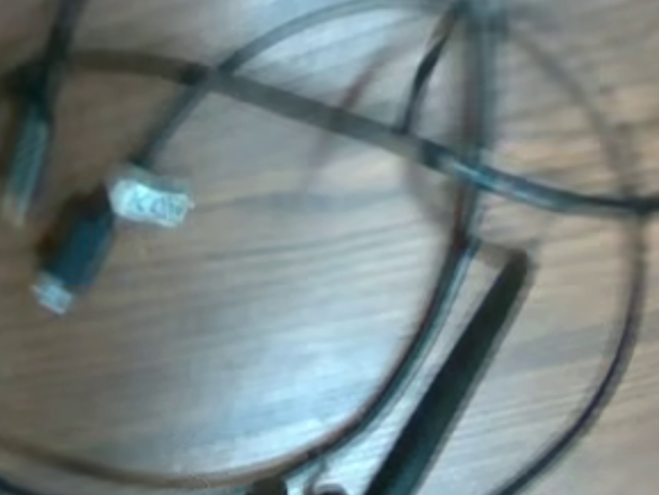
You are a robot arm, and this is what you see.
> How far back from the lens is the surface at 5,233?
Roughly 20.2cm from the viewpoint.
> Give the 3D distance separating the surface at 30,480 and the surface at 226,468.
I'd say 6.0cm.
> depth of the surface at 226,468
Looks like 23.6cm.
